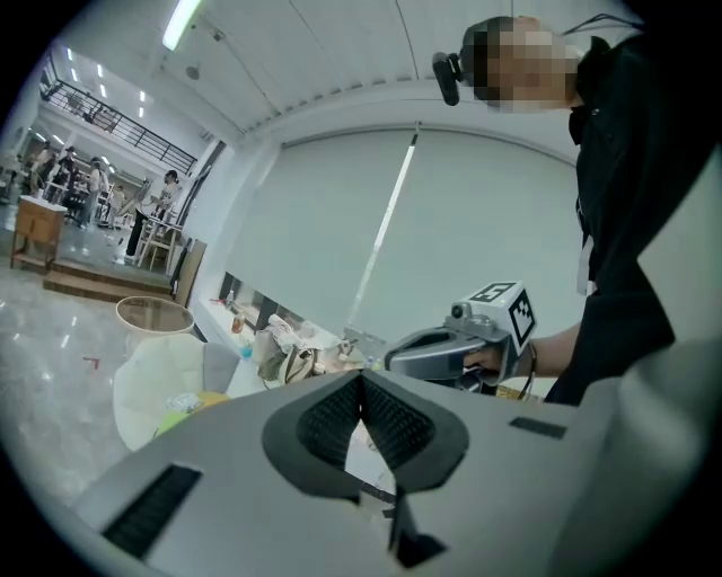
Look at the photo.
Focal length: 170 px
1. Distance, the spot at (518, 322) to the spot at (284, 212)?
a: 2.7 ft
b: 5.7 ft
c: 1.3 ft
b
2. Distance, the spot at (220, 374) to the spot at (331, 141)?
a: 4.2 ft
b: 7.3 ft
b
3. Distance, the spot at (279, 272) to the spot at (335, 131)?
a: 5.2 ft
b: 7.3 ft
a
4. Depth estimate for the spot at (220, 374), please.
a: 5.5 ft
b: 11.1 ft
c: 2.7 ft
c
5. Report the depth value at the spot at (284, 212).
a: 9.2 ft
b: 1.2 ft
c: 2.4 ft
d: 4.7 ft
d
